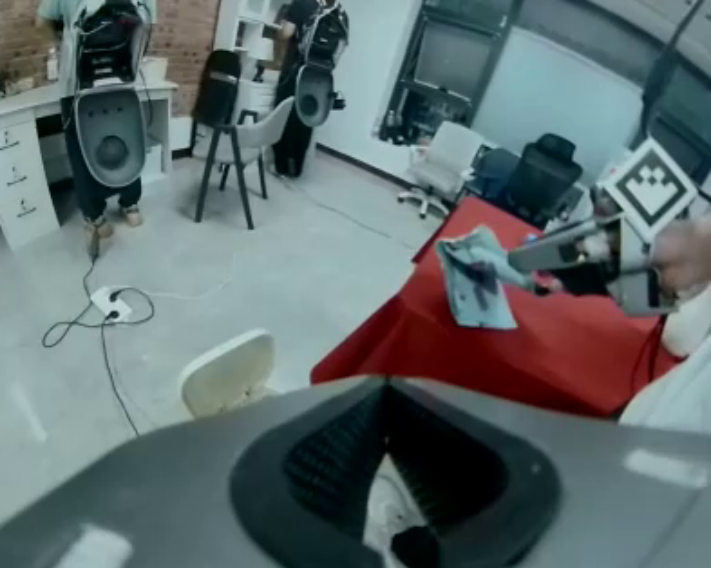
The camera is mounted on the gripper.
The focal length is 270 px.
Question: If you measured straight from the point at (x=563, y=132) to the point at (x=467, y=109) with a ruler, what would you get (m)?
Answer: approximately 1.06 m

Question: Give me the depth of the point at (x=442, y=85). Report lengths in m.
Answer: approximately 2.41 m

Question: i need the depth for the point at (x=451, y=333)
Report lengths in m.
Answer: approximately 0.33 m

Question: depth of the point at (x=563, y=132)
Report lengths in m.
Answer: approximately 2.04 m

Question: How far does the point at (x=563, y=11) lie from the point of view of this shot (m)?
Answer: approximately 1.39 m

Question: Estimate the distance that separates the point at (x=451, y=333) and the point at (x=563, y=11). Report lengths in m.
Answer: approximately 3.45 m

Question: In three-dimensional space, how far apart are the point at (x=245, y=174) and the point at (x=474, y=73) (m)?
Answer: approximately 2.55 m

